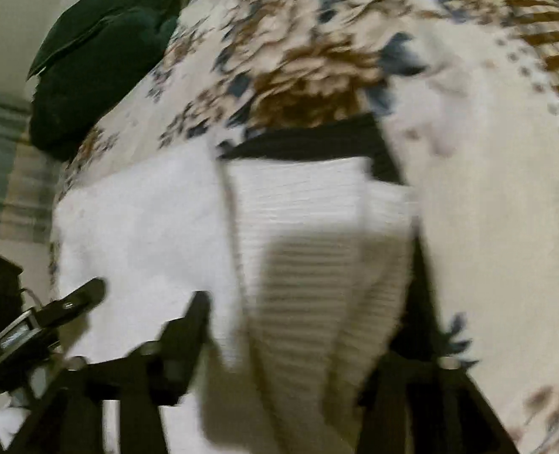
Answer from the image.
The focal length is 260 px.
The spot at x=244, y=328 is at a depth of 10.2 centimetres.
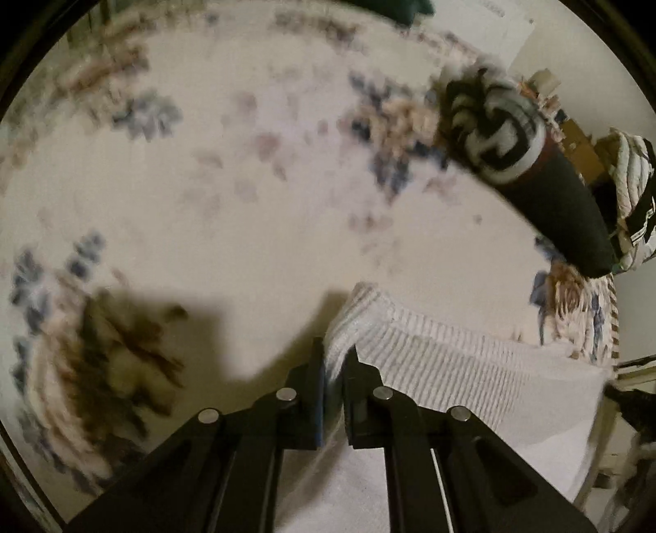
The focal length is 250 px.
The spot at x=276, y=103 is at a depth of 17.5 centimetres.
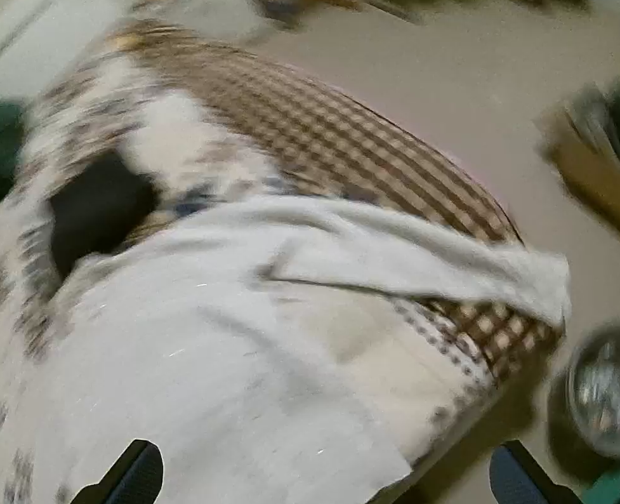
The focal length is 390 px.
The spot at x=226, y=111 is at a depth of 63.7 centimetres.
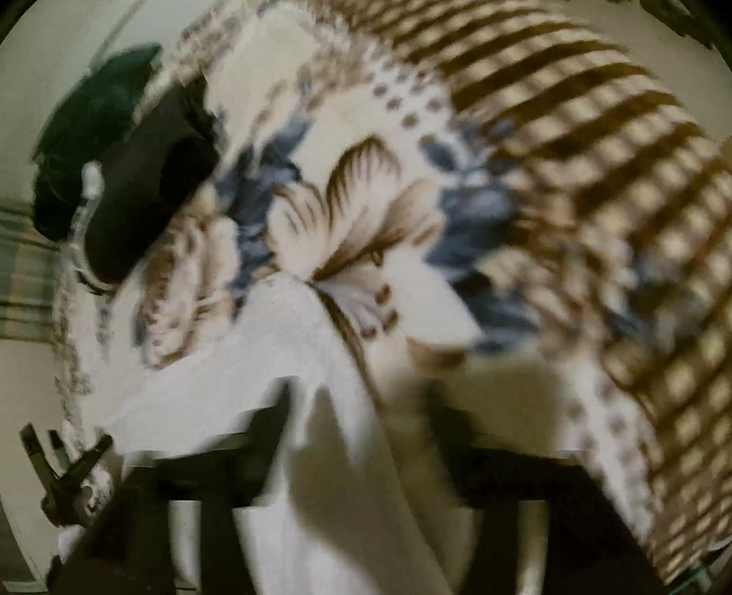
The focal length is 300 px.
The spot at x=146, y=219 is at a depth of 27.4 centimetres.
